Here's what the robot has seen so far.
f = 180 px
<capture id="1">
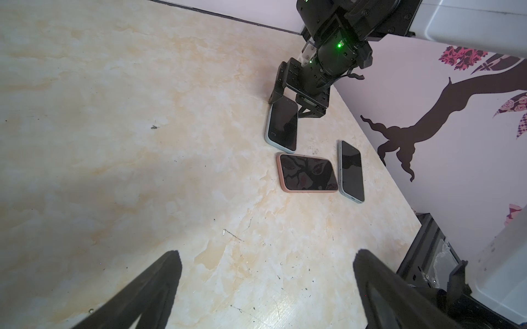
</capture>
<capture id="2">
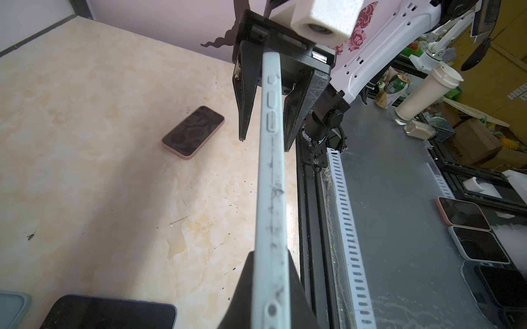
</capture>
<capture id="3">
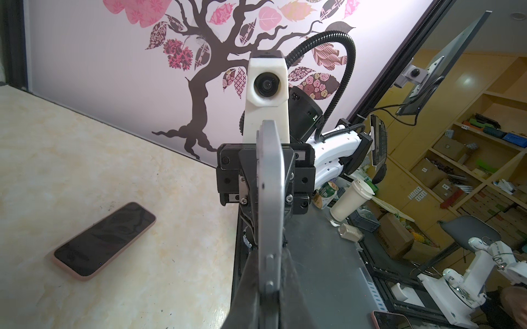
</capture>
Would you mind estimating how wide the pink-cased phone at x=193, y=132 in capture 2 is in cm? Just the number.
7.8
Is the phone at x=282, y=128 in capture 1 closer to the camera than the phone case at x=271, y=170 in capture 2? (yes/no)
No.
